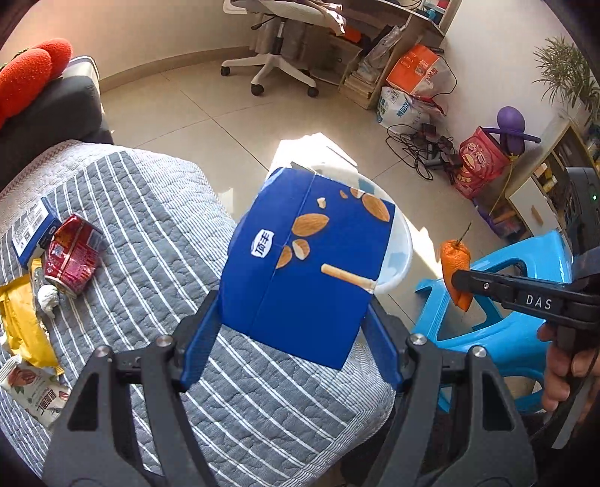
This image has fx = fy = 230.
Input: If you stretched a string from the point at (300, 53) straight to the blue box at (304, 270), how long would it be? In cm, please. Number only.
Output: 169.7
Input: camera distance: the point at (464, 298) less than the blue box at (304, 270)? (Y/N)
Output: N
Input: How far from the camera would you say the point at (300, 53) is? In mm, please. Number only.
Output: 1220
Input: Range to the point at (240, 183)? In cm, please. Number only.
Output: 66.1
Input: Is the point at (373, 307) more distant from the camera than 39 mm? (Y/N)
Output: Y
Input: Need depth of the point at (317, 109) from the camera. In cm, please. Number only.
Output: 102.1
